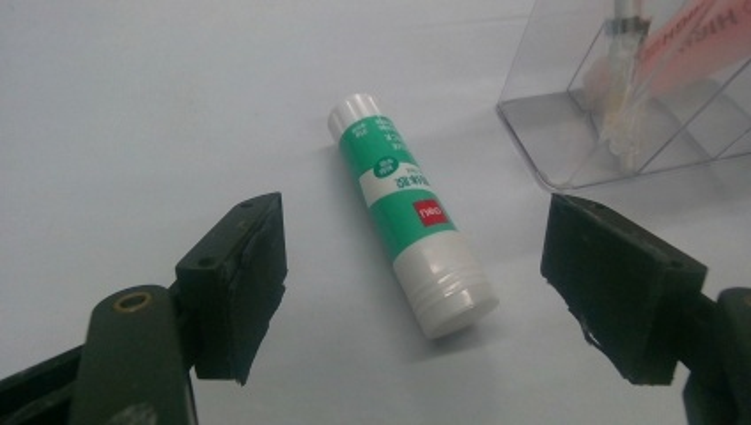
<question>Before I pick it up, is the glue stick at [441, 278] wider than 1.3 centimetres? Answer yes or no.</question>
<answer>yes</answer>
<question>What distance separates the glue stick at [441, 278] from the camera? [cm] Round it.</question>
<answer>12 centimetres</answer>
